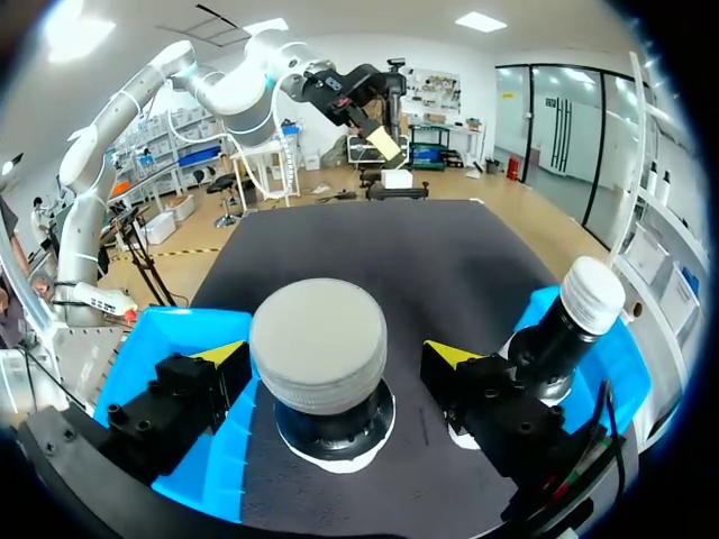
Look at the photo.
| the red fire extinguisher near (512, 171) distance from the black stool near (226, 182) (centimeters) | 443.9 |
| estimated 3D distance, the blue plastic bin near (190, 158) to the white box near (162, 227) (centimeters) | 183.4 |
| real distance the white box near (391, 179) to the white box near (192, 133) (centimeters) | 340.9 |
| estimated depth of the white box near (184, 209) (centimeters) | 246.4 |
